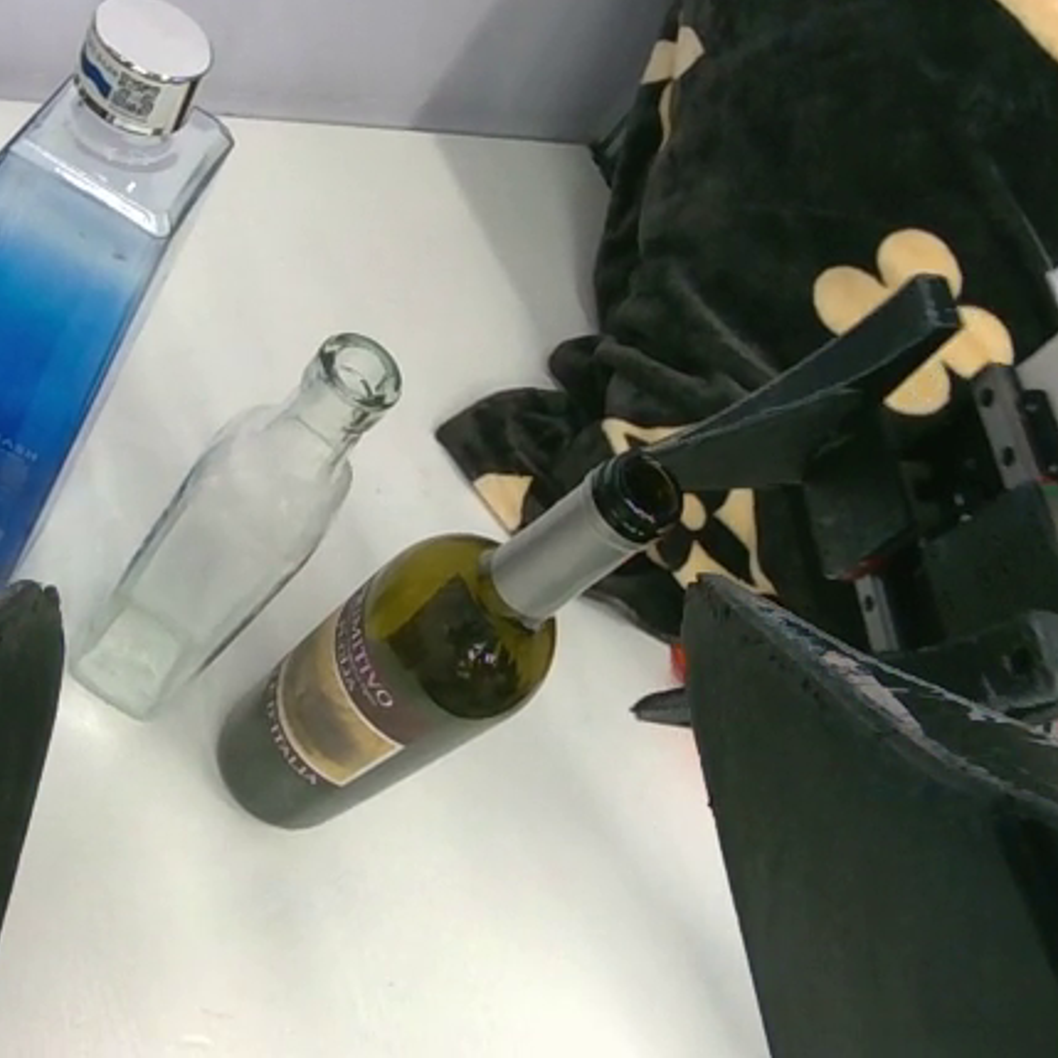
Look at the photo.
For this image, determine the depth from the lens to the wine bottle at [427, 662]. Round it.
0.38 m
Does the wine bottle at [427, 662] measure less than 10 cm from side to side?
yes
